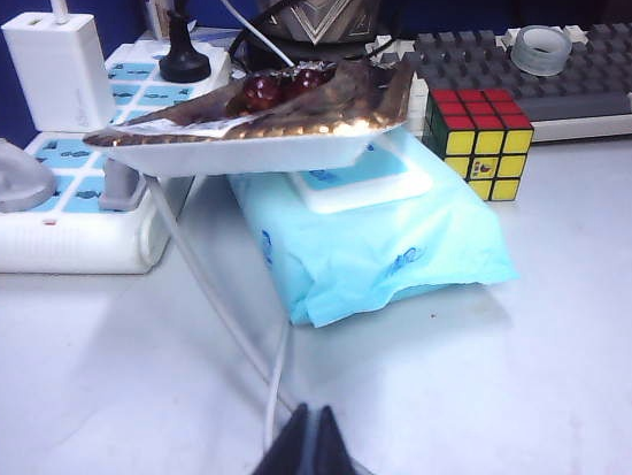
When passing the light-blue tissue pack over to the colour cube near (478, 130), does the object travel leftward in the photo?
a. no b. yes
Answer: a. no
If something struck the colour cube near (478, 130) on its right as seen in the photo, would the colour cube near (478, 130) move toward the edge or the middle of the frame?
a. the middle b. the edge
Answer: a. the middle
